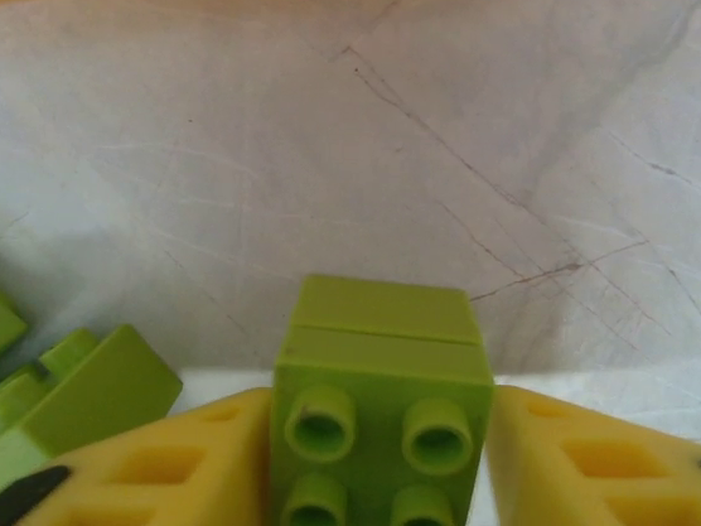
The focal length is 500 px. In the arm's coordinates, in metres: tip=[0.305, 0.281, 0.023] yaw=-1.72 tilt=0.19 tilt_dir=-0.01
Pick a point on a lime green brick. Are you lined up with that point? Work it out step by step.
Lime green brick: pixel (382, 350)
Where the gripper would land: (381, 411)
Error right in the picture ~ 0.001 m
Error up in the picture ~ 0.021 m
Picture right, in the arm's axes = (cos(yaw), sin(yaw)) = (cos(-1.72), sin(-1.72)) = (-0.149, -0.989)
Picture up, in the arm's axes = (-sin(yaw), cos(yaw)) = (0.989, -0.149)
Move = error right * picture right + error up * picture up = 0.001 * (-0.149, -0.989) + 0.021 * (0.989, -0.149) = (0.021, -0.004) m
Goal = tip + move = (0.305, 0.281) + (0.021, -0.004) = (0.326, 0.277) m
Distance to move = sqrt(0.021**2 + (-0.004)**2) = 0.021 m
Lined up (within 0.02 m)? 0.021 >= 0.02, so no
